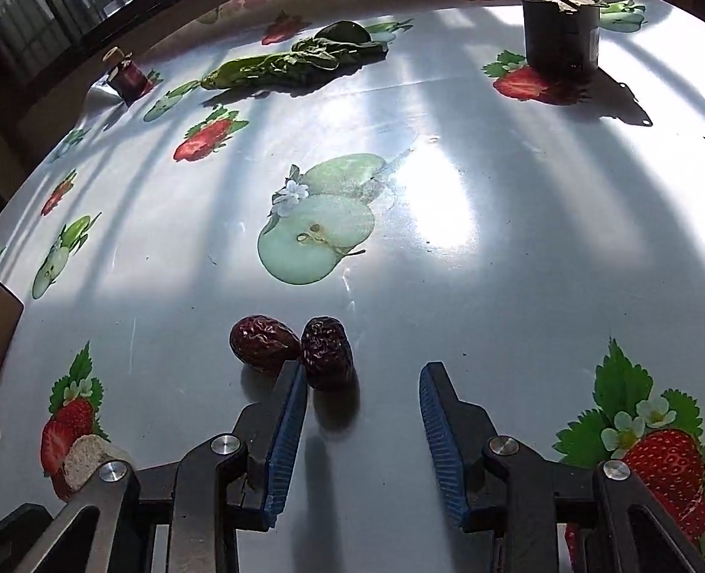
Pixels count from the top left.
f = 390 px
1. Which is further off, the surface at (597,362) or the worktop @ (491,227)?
I think the worktop @ (491,227).
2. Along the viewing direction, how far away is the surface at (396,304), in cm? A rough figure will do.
15 cm.
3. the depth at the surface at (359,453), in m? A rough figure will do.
I'd estimate 0.12 m.
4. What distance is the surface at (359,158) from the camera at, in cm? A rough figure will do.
It's about 21 cm away.
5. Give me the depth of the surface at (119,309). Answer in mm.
201 mm, roughly.
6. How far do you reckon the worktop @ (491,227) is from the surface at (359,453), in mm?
~107 mm
